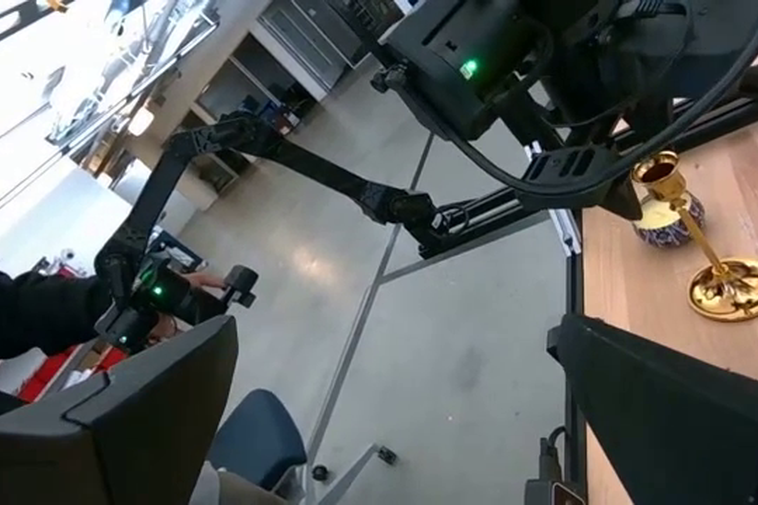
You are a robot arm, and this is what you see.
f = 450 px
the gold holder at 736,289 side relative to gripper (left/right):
right
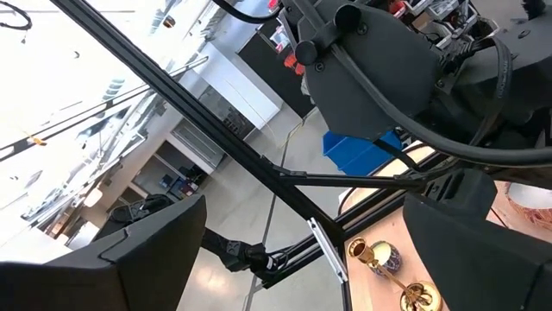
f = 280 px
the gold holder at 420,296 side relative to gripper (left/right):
right
